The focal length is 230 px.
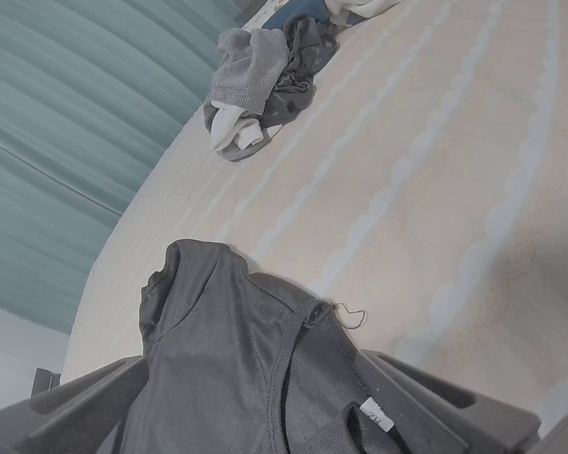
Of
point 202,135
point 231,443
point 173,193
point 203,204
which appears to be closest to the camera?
point 231,443

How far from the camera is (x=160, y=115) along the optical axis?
121.6 cm

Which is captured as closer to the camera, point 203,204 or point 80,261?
point 203,204

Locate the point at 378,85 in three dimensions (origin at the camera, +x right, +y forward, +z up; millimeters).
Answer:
(111, 236, 159)

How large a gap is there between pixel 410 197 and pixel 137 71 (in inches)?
59.56

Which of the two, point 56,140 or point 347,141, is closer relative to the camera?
point 347,141

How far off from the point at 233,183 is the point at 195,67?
1.30 meters

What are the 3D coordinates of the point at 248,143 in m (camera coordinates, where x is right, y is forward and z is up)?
(-0.049, 0.325, 0.122)

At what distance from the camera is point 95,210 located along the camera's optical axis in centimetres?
127.7

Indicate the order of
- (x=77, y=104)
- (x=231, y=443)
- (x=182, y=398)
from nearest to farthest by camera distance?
(x=231, y=443) → (x=182, y=398) → (x=77, y=104)

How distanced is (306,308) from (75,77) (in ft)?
5.24

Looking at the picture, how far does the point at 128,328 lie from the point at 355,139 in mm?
488

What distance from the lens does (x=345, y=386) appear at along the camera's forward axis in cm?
11.7

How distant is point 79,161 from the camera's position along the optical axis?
107.4 cm

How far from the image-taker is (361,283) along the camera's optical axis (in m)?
0.15

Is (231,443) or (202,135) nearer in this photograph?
(231,443)

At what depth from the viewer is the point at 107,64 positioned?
89.2cm

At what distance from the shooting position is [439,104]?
0.17m

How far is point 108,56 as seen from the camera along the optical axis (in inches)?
34.22

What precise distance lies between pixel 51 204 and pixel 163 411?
1.72 metres

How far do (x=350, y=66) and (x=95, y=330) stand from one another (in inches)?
35.50

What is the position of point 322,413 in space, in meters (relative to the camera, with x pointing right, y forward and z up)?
(0.027, 0.115, -0.111)

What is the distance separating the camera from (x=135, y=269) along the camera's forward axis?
48.6 centimetres
